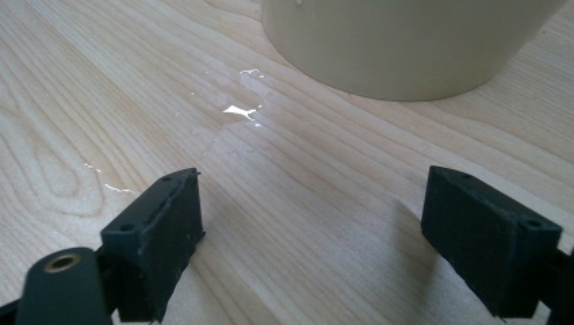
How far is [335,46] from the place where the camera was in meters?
0.116

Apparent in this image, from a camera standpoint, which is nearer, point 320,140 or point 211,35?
point 320,140

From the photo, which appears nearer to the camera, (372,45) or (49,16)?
(372,45)

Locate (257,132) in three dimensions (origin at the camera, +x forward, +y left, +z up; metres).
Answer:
(0.123, 0.012, 0.013)

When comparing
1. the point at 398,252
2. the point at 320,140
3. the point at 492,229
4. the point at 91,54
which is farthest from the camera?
the point at 91,54

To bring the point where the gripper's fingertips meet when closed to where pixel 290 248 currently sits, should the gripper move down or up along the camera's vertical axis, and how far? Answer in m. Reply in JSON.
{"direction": "down", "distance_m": 0.023}

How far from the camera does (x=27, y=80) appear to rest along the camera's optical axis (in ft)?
0.448

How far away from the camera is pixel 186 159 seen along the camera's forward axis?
0.116 meters

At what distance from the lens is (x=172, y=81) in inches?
5.38

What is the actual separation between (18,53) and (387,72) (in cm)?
17.7

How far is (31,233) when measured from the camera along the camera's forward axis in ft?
0.333

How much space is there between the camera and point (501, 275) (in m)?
0.060

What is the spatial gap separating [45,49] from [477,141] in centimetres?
20.7

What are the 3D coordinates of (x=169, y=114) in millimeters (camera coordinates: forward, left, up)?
(127, 50, 21)

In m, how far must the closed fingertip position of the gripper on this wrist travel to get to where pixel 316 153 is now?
0.012

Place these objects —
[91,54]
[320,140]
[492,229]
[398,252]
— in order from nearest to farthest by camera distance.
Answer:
1. [492,229]
2. [398,252]
3. [320,140]
4. [91,54]

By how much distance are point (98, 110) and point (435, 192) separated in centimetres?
13.6

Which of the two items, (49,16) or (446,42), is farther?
(49,16)

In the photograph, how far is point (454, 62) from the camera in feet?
0.366

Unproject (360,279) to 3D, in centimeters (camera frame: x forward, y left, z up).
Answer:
(9.4, -2.4, -3.8)

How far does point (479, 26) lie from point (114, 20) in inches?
6.79

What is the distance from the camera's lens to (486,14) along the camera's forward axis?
0.310 feet

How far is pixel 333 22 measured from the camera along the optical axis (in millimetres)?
108

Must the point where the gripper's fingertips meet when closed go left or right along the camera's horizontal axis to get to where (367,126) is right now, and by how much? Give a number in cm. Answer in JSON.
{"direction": "right", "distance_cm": 2.5}

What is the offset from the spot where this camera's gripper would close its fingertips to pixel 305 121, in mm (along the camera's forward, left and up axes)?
(13, 1, 24)

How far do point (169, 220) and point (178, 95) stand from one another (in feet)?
0.264

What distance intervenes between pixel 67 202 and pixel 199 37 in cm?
9.8
